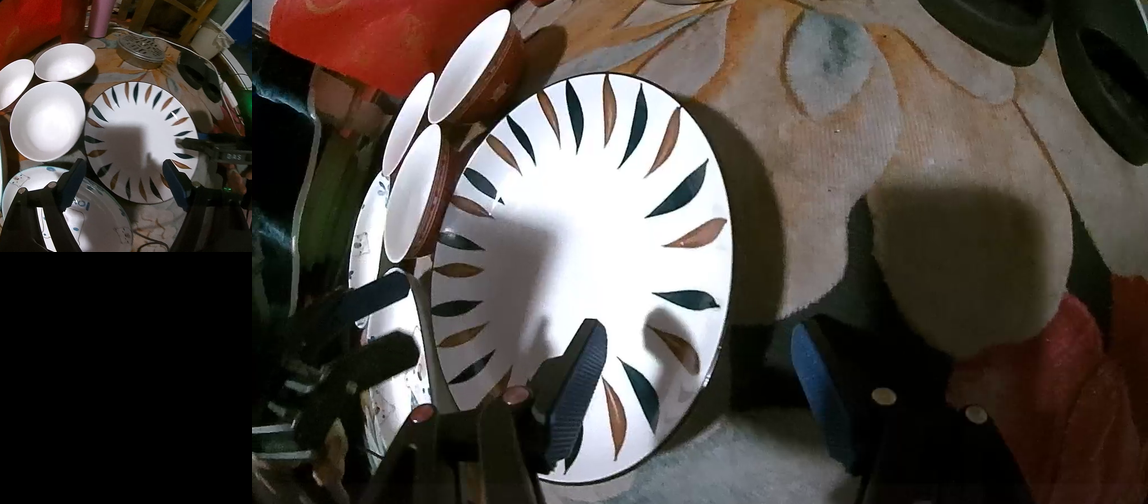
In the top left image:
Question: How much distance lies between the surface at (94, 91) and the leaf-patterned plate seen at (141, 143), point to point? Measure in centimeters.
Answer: 12.4 cm

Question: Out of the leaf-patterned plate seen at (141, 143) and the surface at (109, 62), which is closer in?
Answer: The leaf-patterned plate seen at (141, 143)

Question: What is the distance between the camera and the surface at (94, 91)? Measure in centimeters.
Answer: 20.9 cm

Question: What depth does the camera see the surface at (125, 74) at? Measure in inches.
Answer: 9.8 in

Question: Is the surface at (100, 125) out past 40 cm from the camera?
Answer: No

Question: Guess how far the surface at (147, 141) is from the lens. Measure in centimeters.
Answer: 19.7 cm

